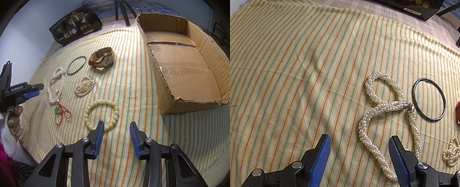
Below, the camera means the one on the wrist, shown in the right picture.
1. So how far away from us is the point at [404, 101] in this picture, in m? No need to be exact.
0.17 metres
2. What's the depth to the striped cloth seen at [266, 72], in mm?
156 millimetres
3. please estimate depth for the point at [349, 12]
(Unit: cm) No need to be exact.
22 centimetres
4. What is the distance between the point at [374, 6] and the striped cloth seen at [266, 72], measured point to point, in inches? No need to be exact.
10 inches
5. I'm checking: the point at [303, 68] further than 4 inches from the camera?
yes
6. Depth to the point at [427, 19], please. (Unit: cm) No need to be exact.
28 centimetres
